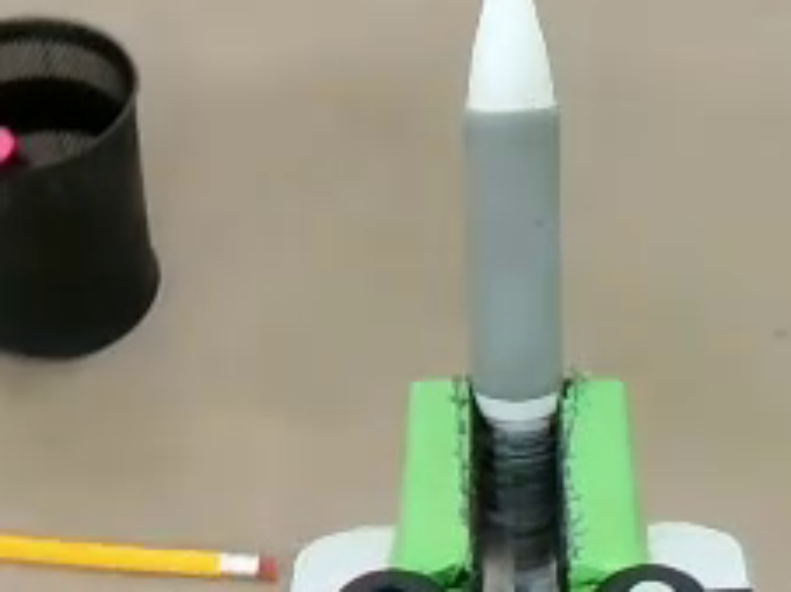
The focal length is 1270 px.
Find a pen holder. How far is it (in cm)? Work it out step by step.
Pixel: (47, 99)
Opposite edges: (11, 23), (50, 354)
Size in pixels = √((50 - 11)² + (354 - 23)²) = 333 px
Actual size ≈ 12.1 cm
Distance from the camera = focal length × actual size / size in pixels = 1270 × 12.1 / 333 = 46.1 cm
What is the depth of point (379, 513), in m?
0.415
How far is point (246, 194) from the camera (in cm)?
52.3
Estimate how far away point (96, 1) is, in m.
0.609
